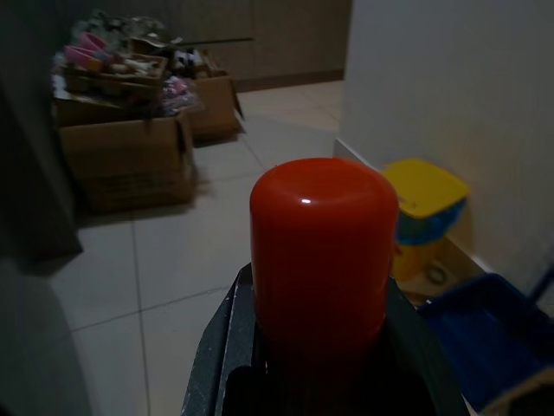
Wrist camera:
### quick one: does the yellow bin near x=431, y=194 move right or left to get to the red-capped container near x=308, y=205?
left

### Thinking about the yellow bin near x=431, y=194, would the red-capped container near x=308, y=205 need to go farther away from the camera or closer to the camera to end up in the same spot?
farther

### Is the red-capped container near x=308, y=205 too wide for a parallel gripper with a 1.5 cm stroke? Return a boolean.
true

